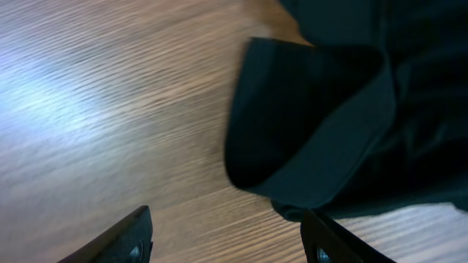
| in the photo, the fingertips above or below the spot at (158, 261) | above |
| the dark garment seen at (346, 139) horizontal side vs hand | right |
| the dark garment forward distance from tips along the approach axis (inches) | 3.9 |
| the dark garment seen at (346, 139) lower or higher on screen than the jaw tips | higher |
